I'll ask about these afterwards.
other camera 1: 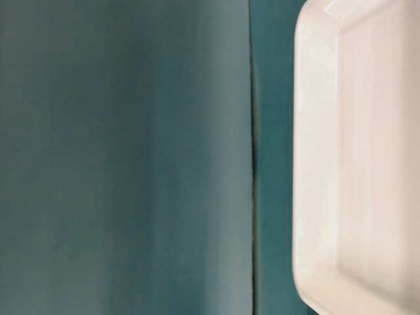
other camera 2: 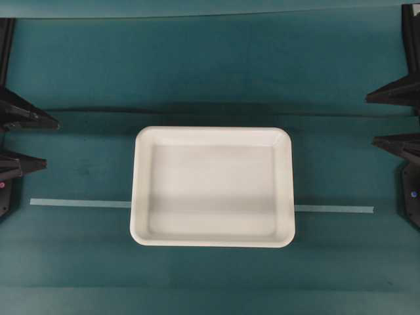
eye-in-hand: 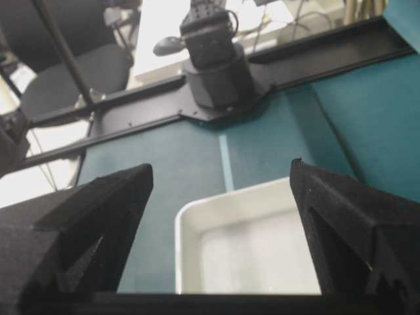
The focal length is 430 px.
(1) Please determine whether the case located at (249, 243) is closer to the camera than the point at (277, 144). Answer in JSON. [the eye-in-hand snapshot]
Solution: {"result": true}
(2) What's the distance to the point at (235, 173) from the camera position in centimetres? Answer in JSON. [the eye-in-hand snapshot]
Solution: {"result_cm": 68.3}
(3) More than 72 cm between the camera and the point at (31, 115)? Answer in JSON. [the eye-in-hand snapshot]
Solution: {"result": true}
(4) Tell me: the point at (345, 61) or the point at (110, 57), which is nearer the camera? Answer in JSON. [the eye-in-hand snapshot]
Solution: {"result": "point at (345, 61)"}
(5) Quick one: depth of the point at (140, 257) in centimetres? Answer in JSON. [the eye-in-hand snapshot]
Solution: {"result_cm": 60.6}
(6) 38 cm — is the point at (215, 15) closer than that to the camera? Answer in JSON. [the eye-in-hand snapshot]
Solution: {"result": false}
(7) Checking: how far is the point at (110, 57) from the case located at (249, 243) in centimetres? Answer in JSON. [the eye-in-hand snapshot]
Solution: {"result_cm": 144.4}
